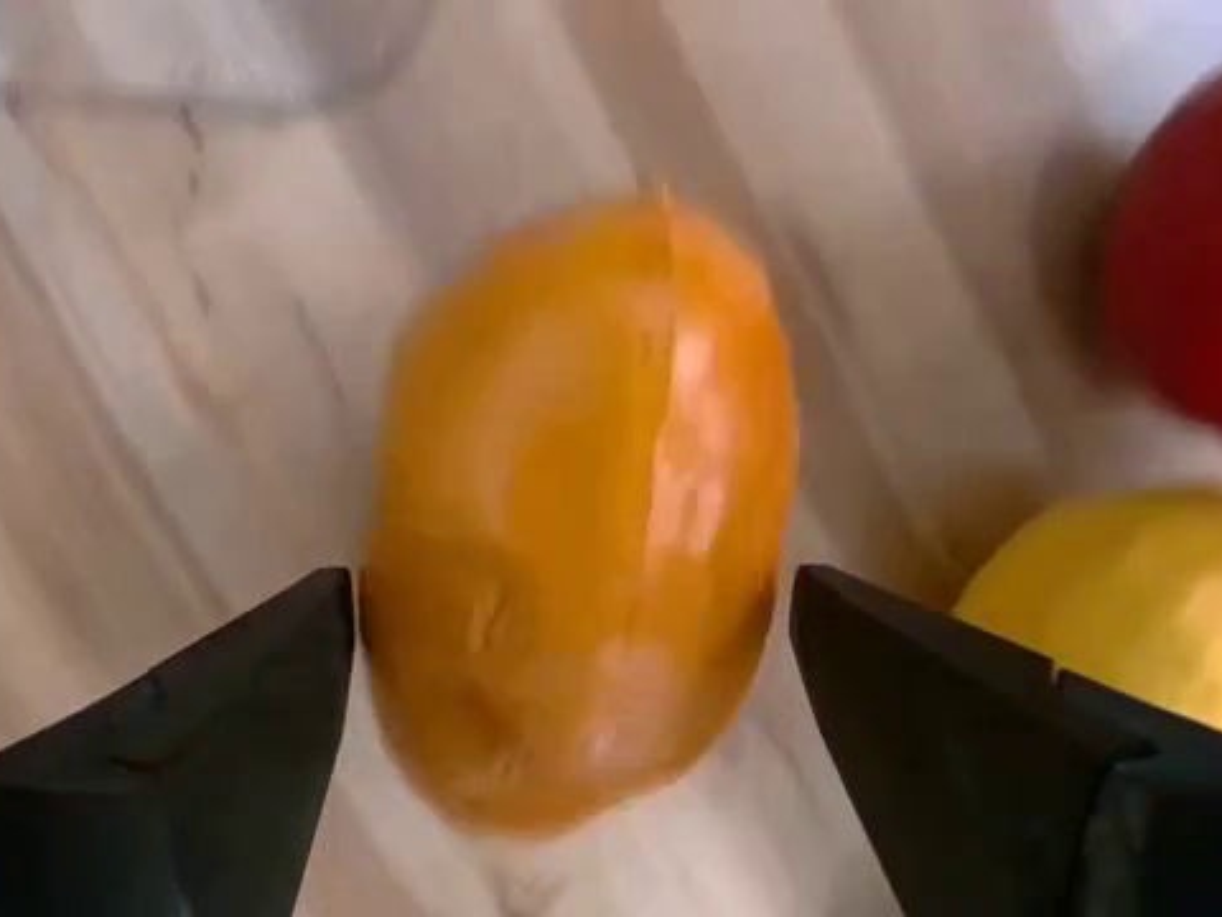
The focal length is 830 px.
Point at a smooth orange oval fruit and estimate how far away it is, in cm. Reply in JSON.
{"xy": [576, 510], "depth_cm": 9.1}
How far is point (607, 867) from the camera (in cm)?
16.2
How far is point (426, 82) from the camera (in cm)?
14.5
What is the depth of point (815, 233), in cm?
15.0
